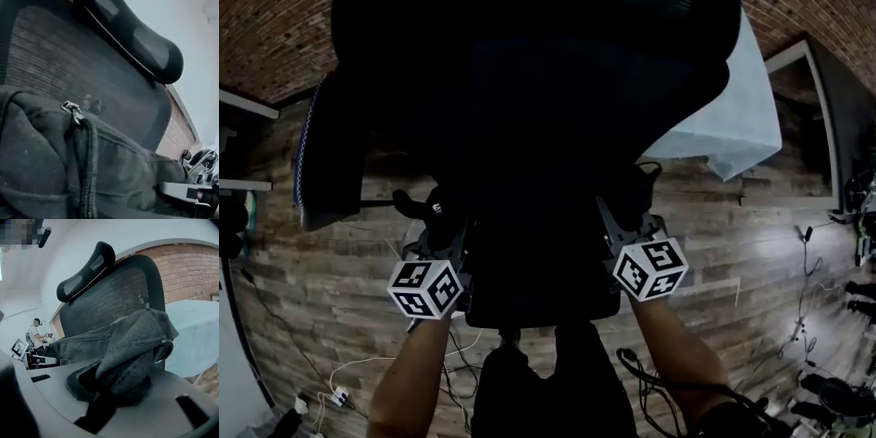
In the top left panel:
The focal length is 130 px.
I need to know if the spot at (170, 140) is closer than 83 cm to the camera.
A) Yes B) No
B
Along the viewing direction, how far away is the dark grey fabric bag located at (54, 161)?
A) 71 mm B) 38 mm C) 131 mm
A
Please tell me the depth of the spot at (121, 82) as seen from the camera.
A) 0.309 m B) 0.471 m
A
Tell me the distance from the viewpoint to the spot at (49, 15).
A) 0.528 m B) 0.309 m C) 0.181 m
C
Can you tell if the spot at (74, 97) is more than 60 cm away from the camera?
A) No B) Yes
A
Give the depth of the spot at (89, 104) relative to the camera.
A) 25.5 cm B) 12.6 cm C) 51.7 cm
A
